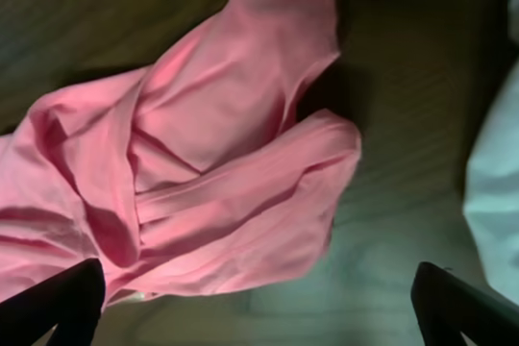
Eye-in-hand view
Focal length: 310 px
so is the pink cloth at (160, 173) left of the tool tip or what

Yes

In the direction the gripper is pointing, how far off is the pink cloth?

About 14.3 centimetres

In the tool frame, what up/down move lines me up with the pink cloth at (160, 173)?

Down by 2.9 centimetres

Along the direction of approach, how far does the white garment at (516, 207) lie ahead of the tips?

About 6.9 centimetres

